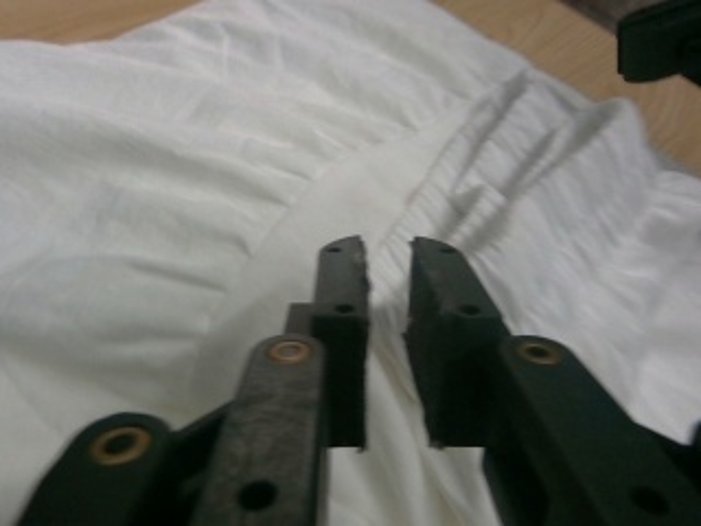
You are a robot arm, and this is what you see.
The range from the camera to pixel <577, 283> is 24.8 centimetres.
The distance between the lens and pixel <246, 413> is 6.1 centimetres.
For pixel <244, 90> versus pixel <77, 128>, closer to the camera is pixel <77, 128>.
Checking pixel <353, 424> against pixel <143, 20>, the one with less depth is pixel <353, 424>.
